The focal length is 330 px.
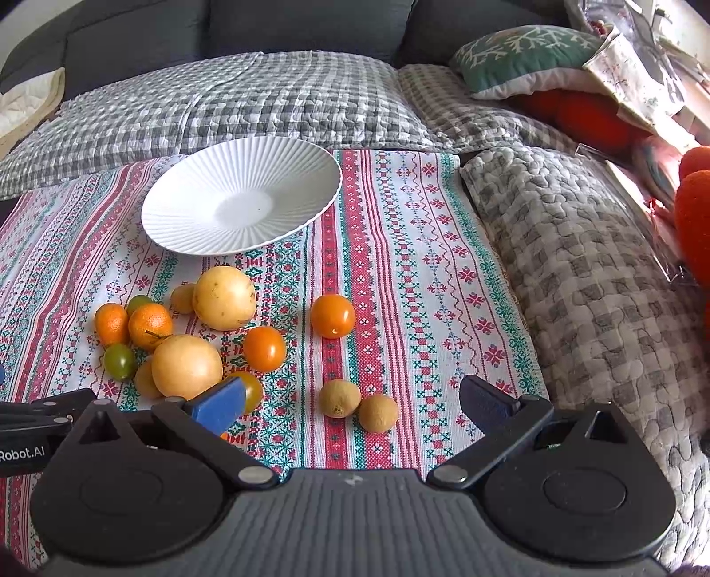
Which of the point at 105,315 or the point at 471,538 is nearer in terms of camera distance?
the point at 471,538

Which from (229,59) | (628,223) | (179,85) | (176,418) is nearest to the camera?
(176,418)

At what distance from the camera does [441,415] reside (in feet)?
0.706

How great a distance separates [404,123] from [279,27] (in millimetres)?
581

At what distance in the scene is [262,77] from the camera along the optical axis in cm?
52.3

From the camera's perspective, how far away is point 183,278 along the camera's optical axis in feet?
0.921

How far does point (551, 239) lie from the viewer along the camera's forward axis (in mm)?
273

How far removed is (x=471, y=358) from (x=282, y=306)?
156 mm

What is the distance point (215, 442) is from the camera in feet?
0.218

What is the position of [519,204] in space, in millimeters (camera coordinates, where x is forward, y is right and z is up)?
(314, 181, 105)

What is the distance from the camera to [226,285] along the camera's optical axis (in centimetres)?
22.6

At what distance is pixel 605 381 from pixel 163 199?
1.456 ft

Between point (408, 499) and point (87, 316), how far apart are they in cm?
32.0

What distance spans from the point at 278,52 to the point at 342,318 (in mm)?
824

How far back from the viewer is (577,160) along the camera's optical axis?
350 millimetres

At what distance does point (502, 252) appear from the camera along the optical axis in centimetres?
33.1

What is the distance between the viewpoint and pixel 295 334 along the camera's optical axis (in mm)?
249

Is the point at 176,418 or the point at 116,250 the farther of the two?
the point at 116,250

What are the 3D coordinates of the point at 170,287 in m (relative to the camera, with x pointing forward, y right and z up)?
(0.273, -0.168, 0.013)

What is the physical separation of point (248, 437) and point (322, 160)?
0.930 feet

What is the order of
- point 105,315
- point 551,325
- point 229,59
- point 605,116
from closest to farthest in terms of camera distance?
1. point 105,315
2. point 551,325
3. point 605,116
4. point 229,59

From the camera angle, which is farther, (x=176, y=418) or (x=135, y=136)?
(x=135, y=136)

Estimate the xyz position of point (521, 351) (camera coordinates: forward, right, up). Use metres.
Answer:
(0.239, 0.135, -0.040)
